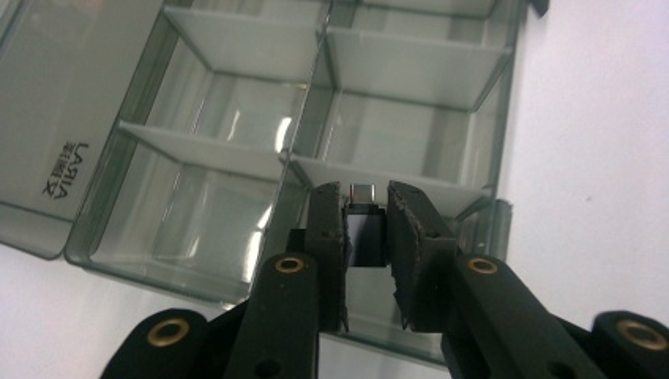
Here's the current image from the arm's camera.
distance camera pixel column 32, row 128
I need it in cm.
About 16.9 cm
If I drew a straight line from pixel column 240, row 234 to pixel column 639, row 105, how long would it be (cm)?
About 18.0 cm
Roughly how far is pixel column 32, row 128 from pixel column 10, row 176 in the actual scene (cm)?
About 2.6 cm
